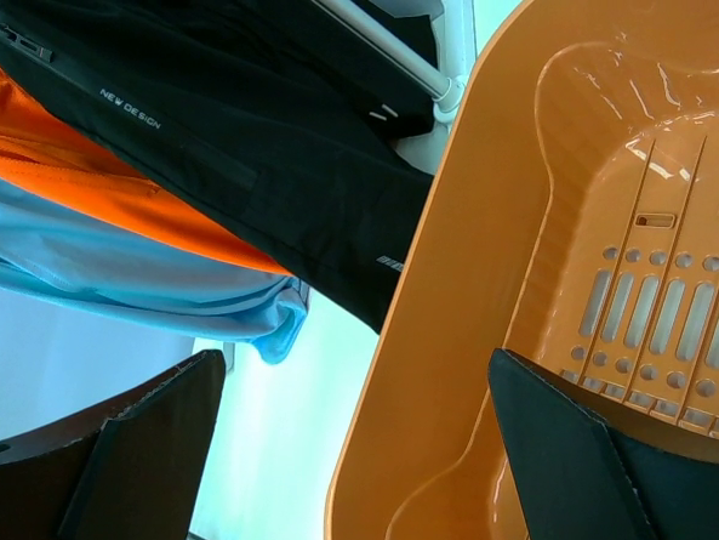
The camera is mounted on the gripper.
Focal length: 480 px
### Does the orange basket @ (580, 239) lie left or right of the jaws?
Right.

### how far forward along the tool axis is the orange basket @ (580, 239) relative to the finger tips
Approx. 18.5 cm.

